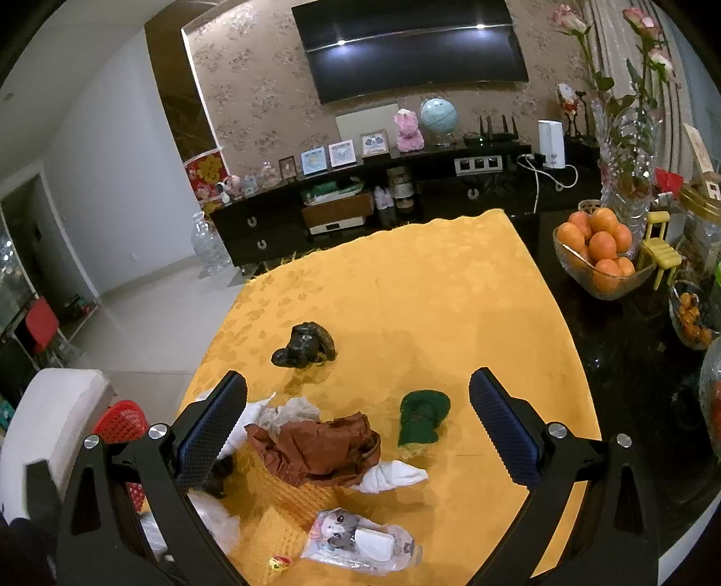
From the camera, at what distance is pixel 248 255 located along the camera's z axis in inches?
57.78

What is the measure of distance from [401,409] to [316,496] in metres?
0.114

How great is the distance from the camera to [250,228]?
136.8 cm

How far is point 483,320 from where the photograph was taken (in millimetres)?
328

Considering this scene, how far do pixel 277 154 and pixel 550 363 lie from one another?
1767 mm

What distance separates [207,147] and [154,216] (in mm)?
865

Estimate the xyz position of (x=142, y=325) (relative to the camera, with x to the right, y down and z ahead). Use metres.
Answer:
(-1.509, 0.204, 1.504)

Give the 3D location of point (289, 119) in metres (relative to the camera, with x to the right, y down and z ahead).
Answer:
(-0.417, -1.069, 1.399)

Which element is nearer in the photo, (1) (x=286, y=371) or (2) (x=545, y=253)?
(1) (x=286, y=371)

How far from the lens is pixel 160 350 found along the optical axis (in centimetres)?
119.9

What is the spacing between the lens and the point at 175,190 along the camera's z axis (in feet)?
5.545

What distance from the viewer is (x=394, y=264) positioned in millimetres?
490

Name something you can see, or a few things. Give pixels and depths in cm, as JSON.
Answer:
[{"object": "green cloth", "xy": [424, 416], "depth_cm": 22.0}]

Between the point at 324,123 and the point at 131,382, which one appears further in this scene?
the point at 324,123

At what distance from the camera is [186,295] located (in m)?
1.632

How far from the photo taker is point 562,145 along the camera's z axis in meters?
0.908

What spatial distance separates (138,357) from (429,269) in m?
1.634
